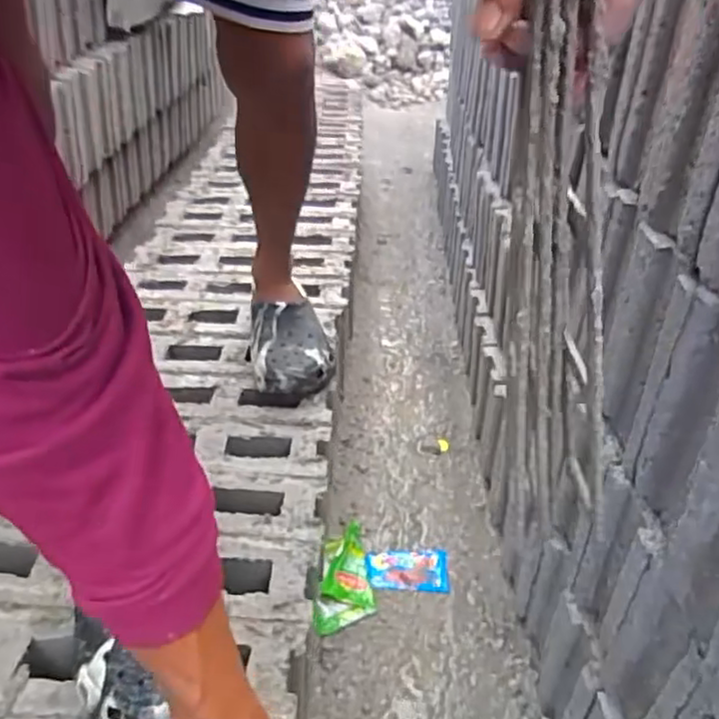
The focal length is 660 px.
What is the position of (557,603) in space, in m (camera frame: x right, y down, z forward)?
(0.235, 0.289, 0.779)

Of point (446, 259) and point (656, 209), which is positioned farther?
point (446, 259)

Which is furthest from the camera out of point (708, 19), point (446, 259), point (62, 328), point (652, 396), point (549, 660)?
point (446, 259)

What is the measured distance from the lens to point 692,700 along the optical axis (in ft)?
1.531

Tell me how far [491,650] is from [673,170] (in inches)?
26.01

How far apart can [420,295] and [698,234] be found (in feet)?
4.108

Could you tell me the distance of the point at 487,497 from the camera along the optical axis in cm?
111.8

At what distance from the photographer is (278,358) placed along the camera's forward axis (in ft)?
2.927

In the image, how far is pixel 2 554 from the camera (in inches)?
26.50

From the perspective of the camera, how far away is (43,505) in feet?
0.929

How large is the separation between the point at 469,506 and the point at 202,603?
81.0 centimetres

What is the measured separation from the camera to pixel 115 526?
0.301 metres

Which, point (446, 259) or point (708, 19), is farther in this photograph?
point (446, 259)

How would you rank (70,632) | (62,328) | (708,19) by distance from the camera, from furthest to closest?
1. (70,632)
2. (708,19)
3. (62,328)

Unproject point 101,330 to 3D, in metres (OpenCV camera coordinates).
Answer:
(-0.107, -0.012, 0.271)

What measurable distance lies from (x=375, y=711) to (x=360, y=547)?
0.237 m

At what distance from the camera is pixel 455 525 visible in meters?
1.067

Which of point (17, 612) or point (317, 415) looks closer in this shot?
point (17, 612)

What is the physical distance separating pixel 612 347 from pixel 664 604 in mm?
226

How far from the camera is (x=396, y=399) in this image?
4.311 feet

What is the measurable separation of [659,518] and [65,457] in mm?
476

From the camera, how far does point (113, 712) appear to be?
503 mm

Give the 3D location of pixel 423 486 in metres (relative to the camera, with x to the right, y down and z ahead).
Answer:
(0.111, 0.220, 1.133)
